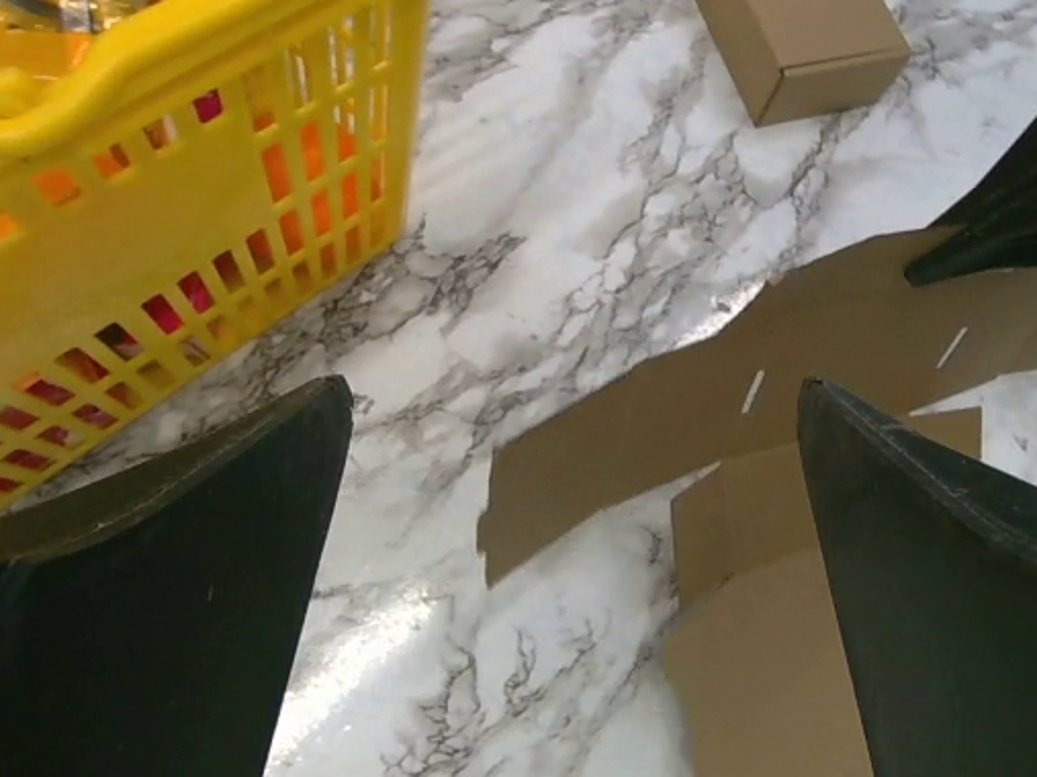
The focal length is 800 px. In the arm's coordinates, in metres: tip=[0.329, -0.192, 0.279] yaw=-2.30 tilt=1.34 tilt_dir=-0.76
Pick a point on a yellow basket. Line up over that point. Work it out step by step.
Yellow basket: pixel (146, 205)
Where the gripper would land: (518, 578)
Gap right in the picture ≈ -0.127 m
Gap up in the picture ≈ 0.088 m
Picture right, in the arm's axes = (cos(yaw), sin(yaw)) = (cos(-2.30), sin(-2.30)) = (-0.666, -0.746)
Picture up, in the arm's axes = (-sin(yaw), cos(yaw)) = (0.746, -0.666)
Move = gap right × picture right + gap up × picture up = -0.127 × (-0.666, -0.746) + 0.088 × (0.746, -0.666) = (0.150, 0.036) m
Target = tip + move = (0.329, -0.192) + (0.150, 0.036) = (0.479, -0.156) m
Distance to move = √(0.150² + 0.036²) = 0.154 m
Lined up before the move (within 0.02 m)? 0.154 ≥ 0.02, so no
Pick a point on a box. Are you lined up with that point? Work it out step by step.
Box: pixel (806, 31)
Where the gripper would land: (518, 578)
Gap right in the picture ≈ 0.154 m
Gap up in the picture ≈ 0.303 m
Picture right, in the arm's axes = (cos(yaw), sin(yaw)) = (cos(-2.30), sin(-2.30)) = (-0.666, -0.746)
Picture up, in the arm's axes = (-sin(yaw), cos(yaw)) = (0.746, -0.666)
Move = gap right × picture right + gap up × picture up = 0.154 × (-0.666, -0.746) + 0.303 × (0.746, -0.666) = (0.123, -0.317) m
Target = tip + move = (0.329, -0.192) + (0.123, -0.317) = (0.452, -0.509) m
Distance to move = √(0.123² + (-0.317)²) = 0.340 m
Lined up (within 0.02 m)? 0.340 ≥ 0.02, so no
